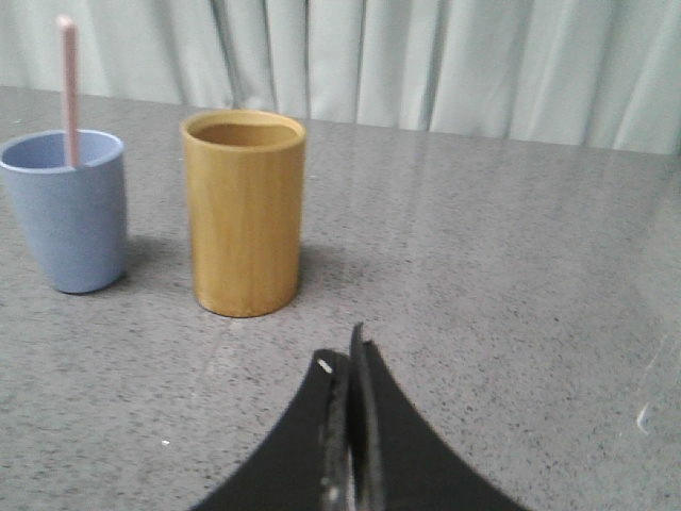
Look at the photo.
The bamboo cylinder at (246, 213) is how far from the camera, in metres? 0.337
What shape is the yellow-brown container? It is a cylinder with an open, round top.
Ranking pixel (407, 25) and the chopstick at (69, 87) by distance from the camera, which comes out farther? pixel (407, 25)
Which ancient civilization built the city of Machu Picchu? The Inca
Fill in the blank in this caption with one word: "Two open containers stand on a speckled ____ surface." Gray
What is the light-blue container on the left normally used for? Holding drinks
